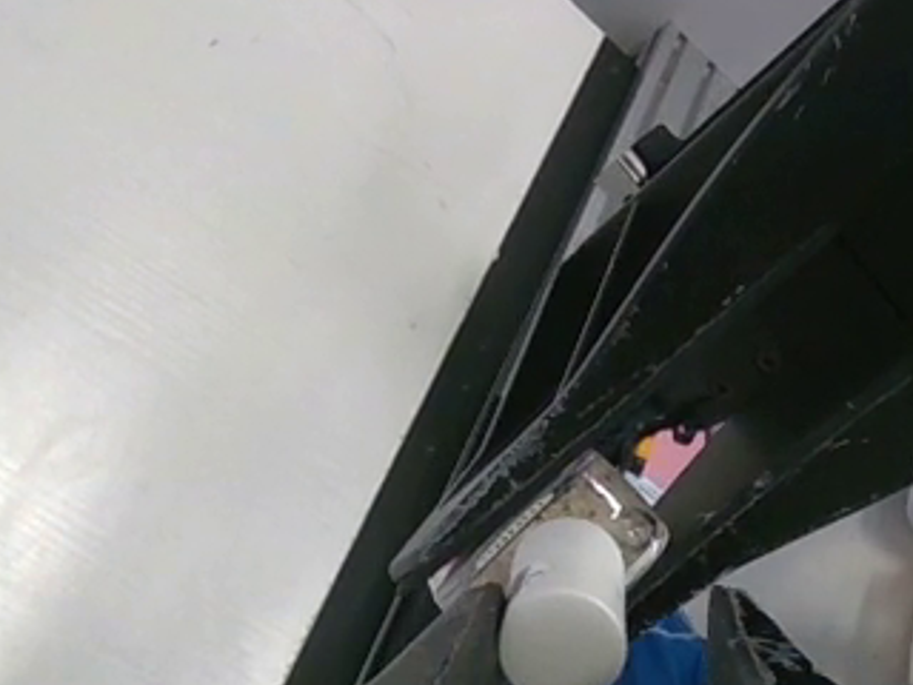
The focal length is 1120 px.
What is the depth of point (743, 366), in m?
0.183
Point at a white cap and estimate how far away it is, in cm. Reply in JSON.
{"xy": [563, 643], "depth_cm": 13.9}
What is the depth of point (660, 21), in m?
0.795
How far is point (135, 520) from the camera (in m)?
0.479
